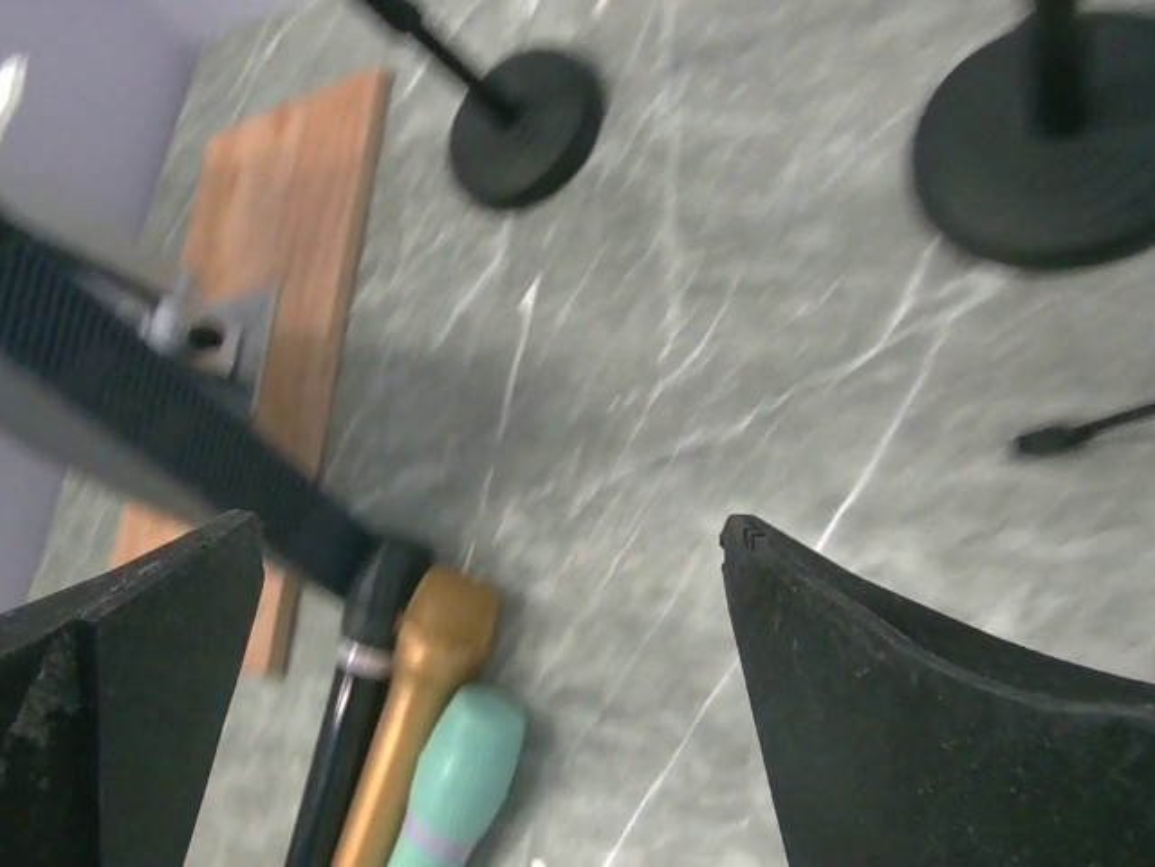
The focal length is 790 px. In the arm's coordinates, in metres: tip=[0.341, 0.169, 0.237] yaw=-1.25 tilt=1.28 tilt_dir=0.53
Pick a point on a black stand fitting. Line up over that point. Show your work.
Black stand fitting: pixel (1081, 121)
Going straight down, the gripper lands at: (822, 626)
Offset right in the image ≈ 0.125 m
Offset up in the image ≈ 0.173 m
Image right, in the arm's axes = (cos(yaw), sin(yaw)) = (cos(-1.25), sin(-1.25)) = (0.315, -0.949)
Image up, in the arm's axes = (-sin(yaw), cos(yaw)) = (0.949, 0.315)
Move = offset right × image right + offset up × image up = 0.125 × (0.315, -0.949) + 0.173 × (0.949, 0.315) = (0.204, -0.064) m
Target = tip + move = (0.341, 0.169) + (0.204, -0.064) = (0.545, 0.105) m
Length of the move = √(0.204² + (-0.064)²) = 0.214 m
Lined up to begin with (within 0.02 m)? 0.214 ≥ 0.02, so no
